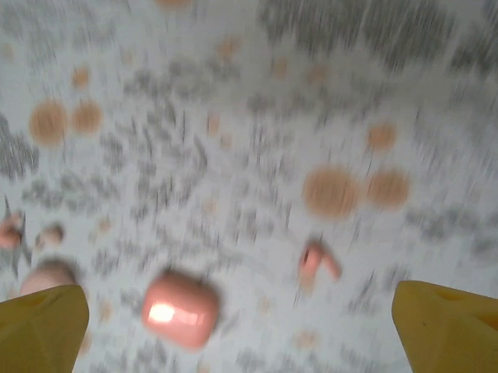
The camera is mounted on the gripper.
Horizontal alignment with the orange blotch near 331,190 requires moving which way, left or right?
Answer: Easy: right.
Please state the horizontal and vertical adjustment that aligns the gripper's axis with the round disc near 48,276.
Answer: The alignment correction needed for the round disc near 48,276 in the tool frame is 16.2 centimetres to the left and 12.4 centimetres down.
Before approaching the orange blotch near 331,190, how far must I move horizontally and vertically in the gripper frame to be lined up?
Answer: In the gripper's own frame, pointing the fingers straight at the orange blotch near 331,190 calls for a shift of 7.2 centimetres to the right and 4.1 centimetres down.
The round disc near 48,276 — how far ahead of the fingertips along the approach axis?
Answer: 14.4 centimetres more.
